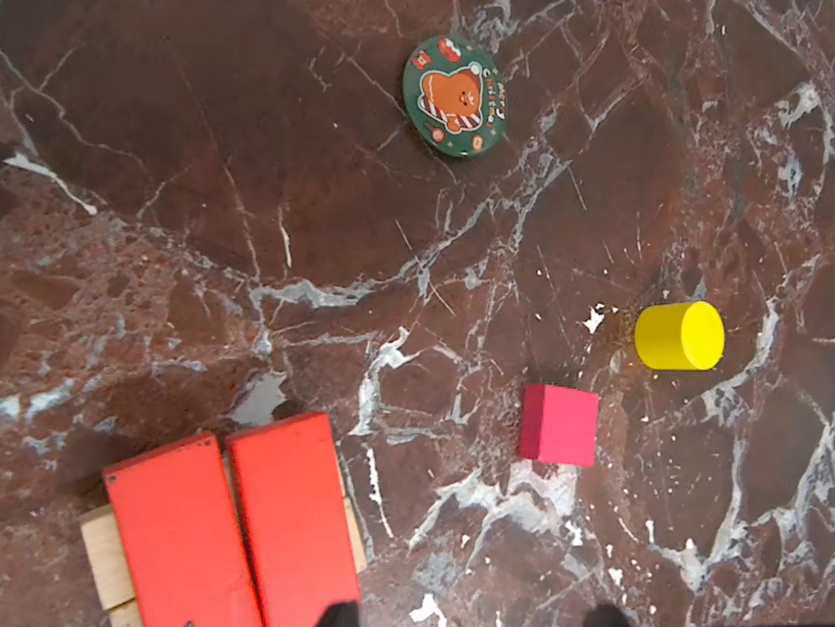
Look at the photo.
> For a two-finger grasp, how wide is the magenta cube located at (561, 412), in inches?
around 1.3 in
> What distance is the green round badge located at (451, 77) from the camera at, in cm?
around 27.4 cm
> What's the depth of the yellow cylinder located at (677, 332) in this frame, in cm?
around 30.3 cm
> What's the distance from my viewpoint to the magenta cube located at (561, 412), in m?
around 0.278 m
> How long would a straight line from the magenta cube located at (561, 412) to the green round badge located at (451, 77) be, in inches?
around 5.5 in
